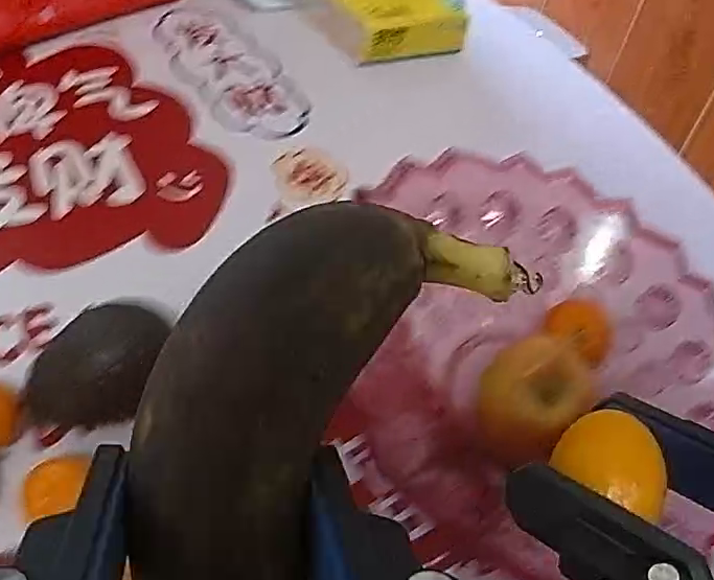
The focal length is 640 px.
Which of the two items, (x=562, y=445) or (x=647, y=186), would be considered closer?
(x=562, y=445)

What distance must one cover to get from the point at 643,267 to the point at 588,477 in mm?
300

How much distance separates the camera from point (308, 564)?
0.102m

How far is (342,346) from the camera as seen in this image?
0.114 metres

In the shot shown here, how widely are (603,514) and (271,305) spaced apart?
0.082 meters

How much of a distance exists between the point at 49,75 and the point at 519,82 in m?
0.448

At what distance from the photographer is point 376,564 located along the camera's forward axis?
0.086 meters

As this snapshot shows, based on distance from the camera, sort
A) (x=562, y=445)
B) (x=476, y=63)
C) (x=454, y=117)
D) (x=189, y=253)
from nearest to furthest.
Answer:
1. (x=562, y=445)
2. (x=189, y=253)
3. (x=454, y=117)
4. (x=476, y=63)

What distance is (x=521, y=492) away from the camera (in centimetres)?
14.1

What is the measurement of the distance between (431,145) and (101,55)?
0.292 meters

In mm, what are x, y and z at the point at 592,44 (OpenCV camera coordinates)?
(823, -801, 1949)

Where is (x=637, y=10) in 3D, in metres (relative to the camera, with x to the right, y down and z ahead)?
(0.925, -0.852, 1.755)

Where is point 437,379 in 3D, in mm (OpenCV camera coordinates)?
(47, 50, 363)

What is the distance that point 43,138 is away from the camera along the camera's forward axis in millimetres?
420

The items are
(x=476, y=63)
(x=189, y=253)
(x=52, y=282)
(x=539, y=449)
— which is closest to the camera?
(x=539, y=449)

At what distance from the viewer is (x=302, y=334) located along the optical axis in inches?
4.34

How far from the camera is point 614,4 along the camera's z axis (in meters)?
1.816

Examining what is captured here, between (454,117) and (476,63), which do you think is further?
(476,63)

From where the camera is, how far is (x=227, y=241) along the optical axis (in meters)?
0.394

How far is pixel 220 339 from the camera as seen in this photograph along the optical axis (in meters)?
0.108

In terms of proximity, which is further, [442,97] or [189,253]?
[442,97]

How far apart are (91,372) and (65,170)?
7.69 inches

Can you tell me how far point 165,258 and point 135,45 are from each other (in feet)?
0.858
